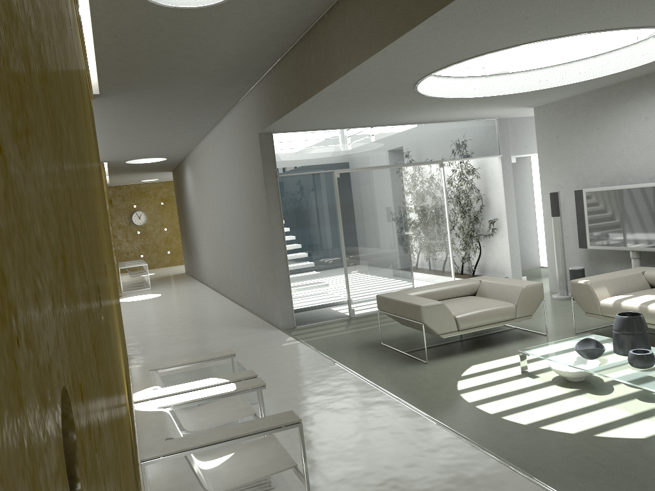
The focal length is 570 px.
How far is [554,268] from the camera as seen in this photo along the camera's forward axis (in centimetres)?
825

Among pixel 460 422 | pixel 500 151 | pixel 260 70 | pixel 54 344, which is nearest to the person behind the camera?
pixel 54 344

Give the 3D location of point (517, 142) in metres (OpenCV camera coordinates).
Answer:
(3.08, -1.67, 9.17)

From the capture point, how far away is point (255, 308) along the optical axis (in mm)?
9252

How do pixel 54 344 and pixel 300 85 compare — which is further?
pixel 300 85

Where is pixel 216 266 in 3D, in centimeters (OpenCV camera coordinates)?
(-243, 46, 1242)

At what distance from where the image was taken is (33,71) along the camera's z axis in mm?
576

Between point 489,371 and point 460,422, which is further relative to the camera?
point 489,371

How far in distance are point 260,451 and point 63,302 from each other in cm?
267

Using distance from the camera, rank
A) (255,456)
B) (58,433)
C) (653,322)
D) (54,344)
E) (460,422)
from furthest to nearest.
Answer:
(653,322)
(460,422)
(255,456)
(54,344)
(58,433)

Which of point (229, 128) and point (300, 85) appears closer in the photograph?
point (300, 85)

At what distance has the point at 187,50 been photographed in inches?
220

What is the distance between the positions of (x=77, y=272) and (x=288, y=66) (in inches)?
223

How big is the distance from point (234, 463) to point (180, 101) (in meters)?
6.07

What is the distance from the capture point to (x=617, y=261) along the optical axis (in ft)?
23.6

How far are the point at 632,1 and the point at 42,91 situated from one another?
13.2ft

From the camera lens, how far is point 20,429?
276mm

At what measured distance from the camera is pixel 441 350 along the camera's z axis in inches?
232

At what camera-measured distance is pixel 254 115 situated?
25.2 feet

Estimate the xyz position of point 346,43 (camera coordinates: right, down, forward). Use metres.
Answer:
(0.15, -1.66, 4.66)

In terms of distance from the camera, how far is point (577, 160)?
24.9 ft

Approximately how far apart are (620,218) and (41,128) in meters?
7.28

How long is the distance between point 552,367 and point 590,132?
3915 mm
